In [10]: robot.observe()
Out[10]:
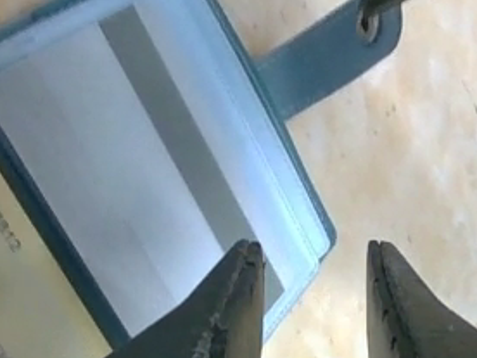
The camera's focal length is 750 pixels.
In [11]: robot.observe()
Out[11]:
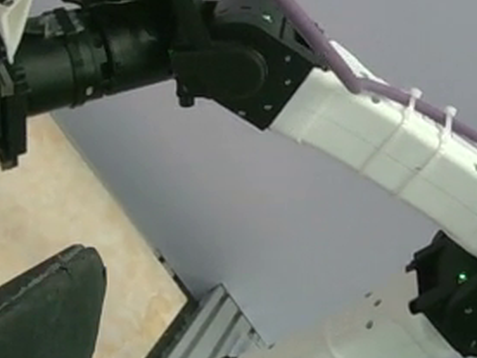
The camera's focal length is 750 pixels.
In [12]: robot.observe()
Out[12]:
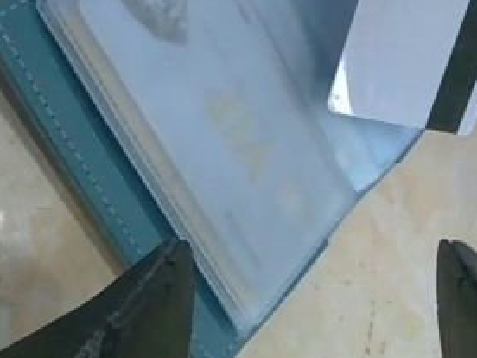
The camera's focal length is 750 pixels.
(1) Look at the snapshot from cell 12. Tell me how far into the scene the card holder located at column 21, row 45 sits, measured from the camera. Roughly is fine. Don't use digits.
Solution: Six inches
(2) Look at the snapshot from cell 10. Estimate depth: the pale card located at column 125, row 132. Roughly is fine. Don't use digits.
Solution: Seven inches
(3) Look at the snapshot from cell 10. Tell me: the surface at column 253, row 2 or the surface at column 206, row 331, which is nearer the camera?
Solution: The surface at column 206, row 331
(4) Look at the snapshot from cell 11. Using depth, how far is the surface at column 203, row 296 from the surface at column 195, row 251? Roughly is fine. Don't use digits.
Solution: Two inches
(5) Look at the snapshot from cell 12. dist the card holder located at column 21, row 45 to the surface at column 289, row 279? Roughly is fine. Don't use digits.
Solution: Four inches
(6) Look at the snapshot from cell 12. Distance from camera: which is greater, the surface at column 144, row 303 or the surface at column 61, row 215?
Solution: The surface at column 61, row 215
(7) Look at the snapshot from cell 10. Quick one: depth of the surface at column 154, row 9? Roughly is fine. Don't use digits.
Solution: Seven inches
